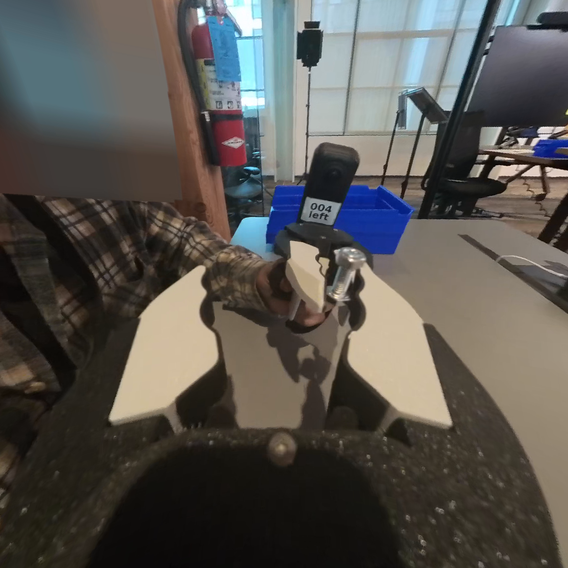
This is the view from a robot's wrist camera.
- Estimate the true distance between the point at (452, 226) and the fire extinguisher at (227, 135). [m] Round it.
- 0.68 metres
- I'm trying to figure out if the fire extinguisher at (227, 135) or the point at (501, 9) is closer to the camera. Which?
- the fire extinguisher at (227, 135)
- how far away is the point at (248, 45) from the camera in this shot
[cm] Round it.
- 358 centimetres
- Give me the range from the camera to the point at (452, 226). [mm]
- 661 millimetres
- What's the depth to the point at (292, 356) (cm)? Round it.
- 30 centimetres
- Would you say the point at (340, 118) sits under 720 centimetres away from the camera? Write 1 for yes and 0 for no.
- 1
